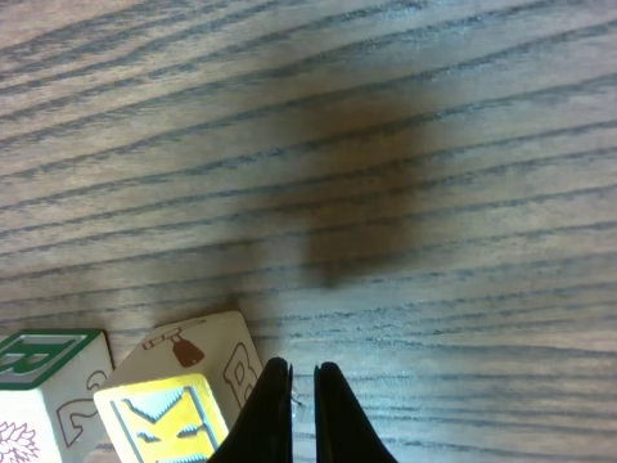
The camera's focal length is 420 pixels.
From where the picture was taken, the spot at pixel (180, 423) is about 4 inches away.
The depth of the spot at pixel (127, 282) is 5 inches.
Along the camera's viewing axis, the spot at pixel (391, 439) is 5 inches out.
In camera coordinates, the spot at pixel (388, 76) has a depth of 4 inches.
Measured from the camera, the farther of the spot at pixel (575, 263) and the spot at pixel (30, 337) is the spot at pixel (30, 337).
